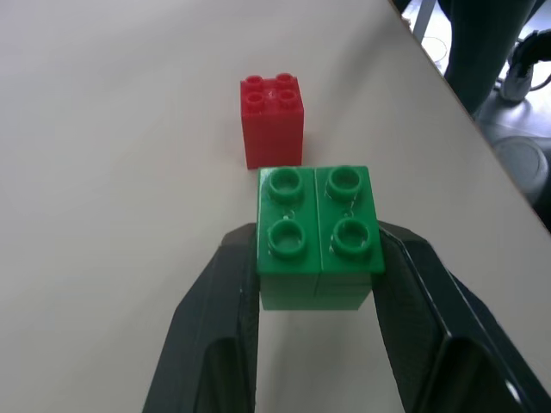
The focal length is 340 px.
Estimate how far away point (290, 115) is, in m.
0.159
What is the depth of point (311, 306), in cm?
9.8
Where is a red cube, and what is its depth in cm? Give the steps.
Position in the image: (272, 109)
Endpoints: (242, 122), (303, 118)
Size in pixels = sqrt((303 - 242)^2 + (122 - 118)^2) = 61 px
Real size ≈ 2.9 cm
Depth = focal length * real size / size in pixels = 340 * 2.9 / 61 = 16.2 cm
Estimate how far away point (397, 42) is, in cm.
25.9
